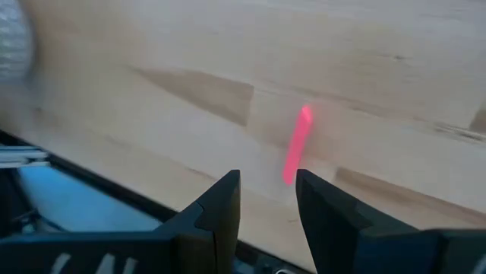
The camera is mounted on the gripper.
You point straight at the pink eraser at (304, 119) after moving 2.7 centimetres right and 1.0 centimetres up.
